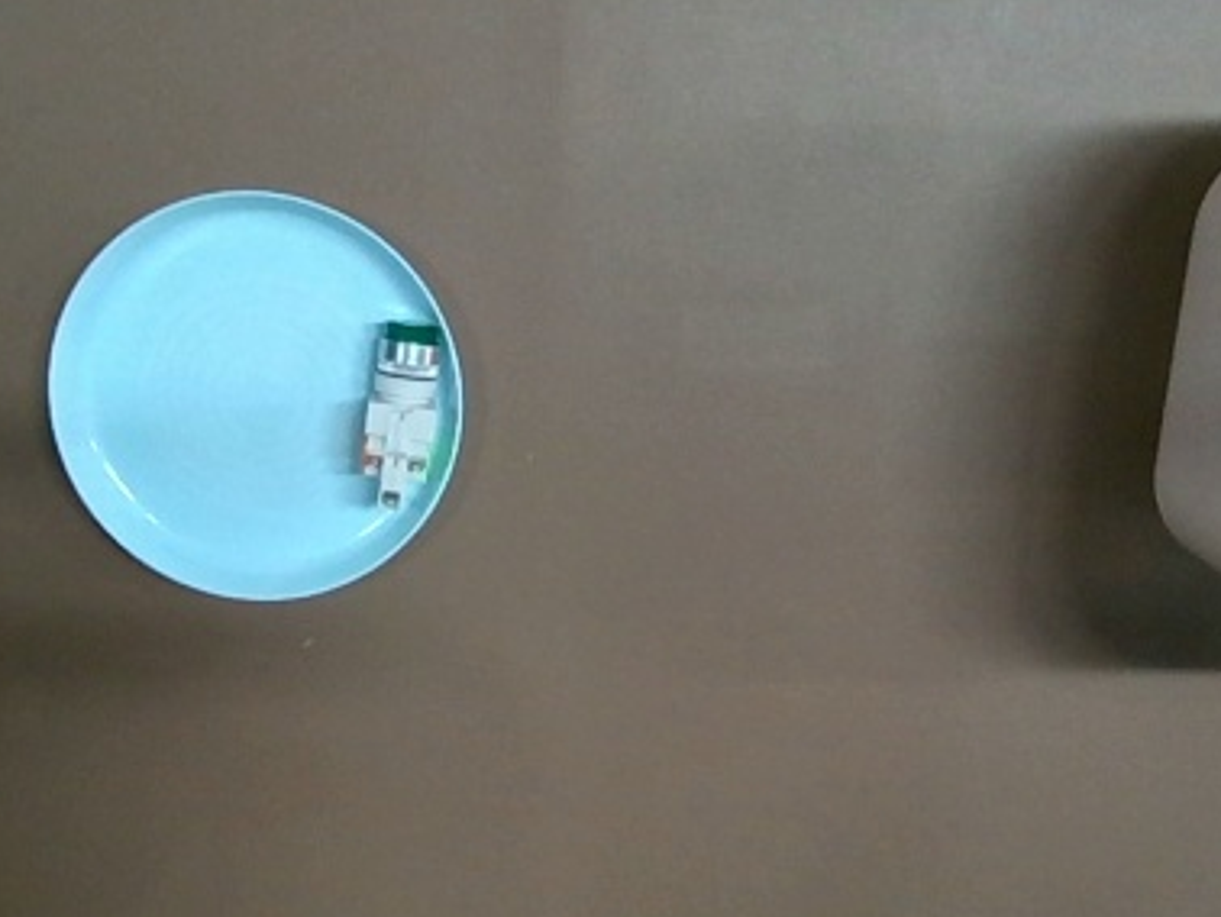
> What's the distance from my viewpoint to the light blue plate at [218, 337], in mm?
It's 566 mm away.
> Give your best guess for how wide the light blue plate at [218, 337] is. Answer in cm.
It measures about 18.5 cm.
